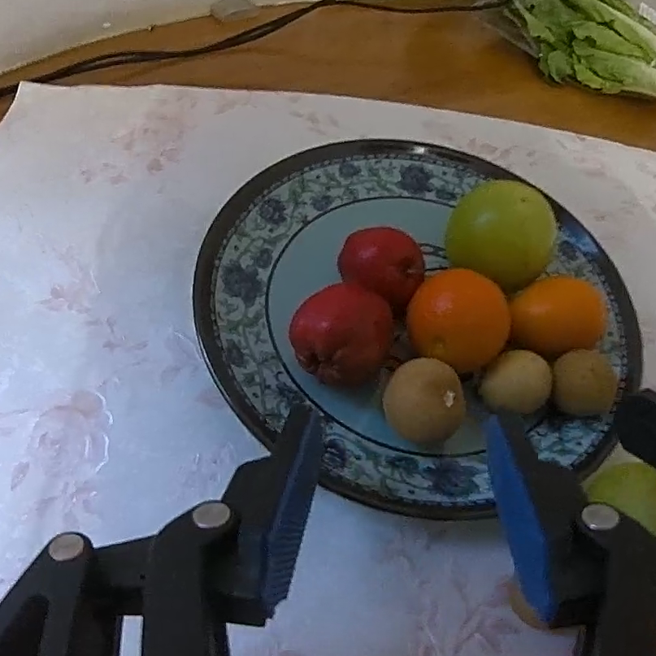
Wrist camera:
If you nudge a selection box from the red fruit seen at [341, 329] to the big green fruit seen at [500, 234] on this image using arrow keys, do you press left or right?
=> right
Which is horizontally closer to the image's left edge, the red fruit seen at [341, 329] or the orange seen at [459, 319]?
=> the red fruit
